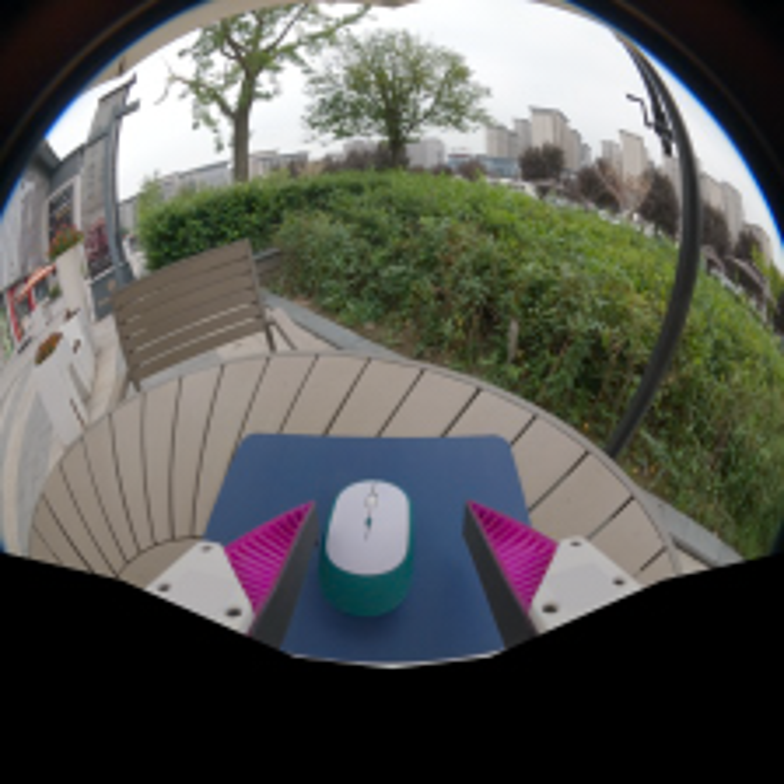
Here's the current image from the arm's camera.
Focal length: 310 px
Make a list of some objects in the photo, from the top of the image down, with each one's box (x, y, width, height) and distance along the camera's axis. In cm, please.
brown slatted chair: [112, 242, 164, 150], 70.2 cm
blue mouse pad: [203, 434, 325, 228], 15.6 cm

